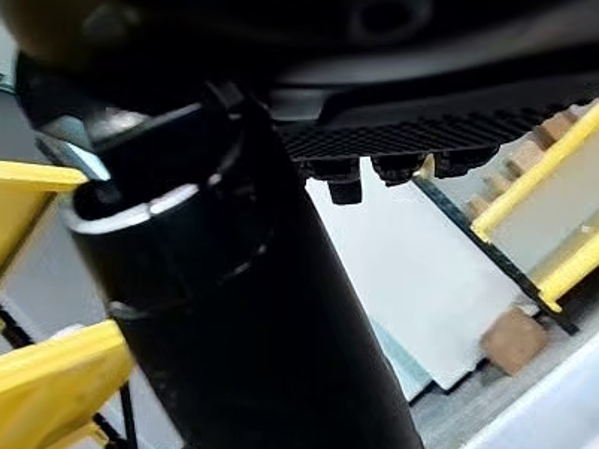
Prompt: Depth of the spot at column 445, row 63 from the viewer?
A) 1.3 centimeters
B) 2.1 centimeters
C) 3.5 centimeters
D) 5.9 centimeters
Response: D) 5.9 centimeters

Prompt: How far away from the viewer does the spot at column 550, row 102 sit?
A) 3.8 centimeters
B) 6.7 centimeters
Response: B) 6.7 centimeters

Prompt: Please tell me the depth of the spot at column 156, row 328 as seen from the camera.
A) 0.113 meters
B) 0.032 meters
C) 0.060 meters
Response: C) 0.060 meters

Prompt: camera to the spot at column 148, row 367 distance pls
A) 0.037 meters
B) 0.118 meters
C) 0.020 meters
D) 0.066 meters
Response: D) 0.066 meters

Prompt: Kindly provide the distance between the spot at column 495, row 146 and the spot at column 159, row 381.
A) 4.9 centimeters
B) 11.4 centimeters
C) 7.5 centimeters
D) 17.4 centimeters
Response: C) 7.5 centimeters

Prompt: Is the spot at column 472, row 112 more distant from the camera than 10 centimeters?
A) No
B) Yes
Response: A) No

